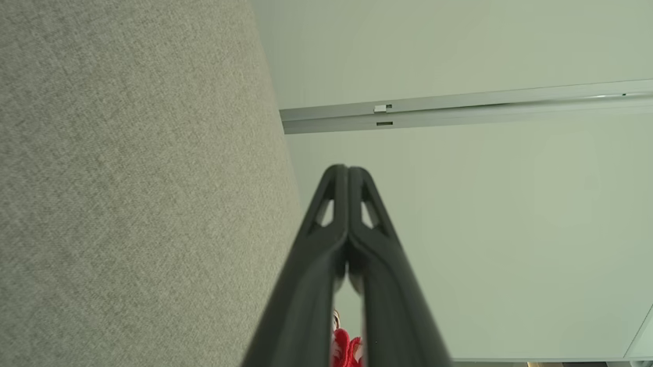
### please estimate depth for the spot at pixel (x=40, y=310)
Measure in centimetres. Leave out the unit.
14.2

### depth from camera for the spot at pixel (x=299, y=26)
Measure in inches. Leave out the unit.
25.2

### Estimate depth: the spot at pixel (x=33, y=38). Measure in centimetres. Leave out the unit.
13.4

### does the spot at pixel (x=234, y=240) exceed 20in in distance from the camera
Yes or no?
no

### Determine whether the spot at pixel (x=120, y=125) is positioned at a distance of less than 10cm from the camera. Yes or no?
no

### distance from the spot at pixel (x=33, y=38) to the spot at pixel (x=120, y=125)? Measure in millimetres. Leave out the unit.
51

